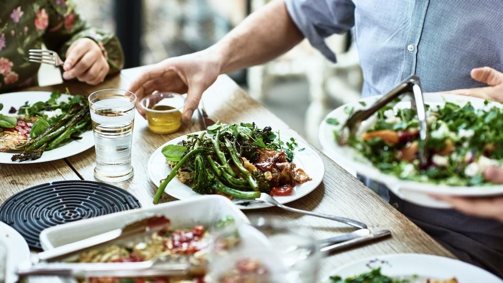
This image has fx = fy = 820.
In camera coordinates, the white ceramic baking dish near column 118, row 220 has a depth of 106 centimeters.
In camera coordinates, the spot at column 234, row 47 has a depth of 161 centimeters.
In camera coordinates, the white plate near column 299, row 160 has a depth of 131 centimeters.
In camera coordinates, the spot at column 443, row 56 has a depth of 141 centimeters.
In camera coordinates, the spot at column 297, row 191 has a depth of 122 centimeters.
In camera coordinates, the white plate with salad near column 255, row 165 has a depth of 126 centimeters.
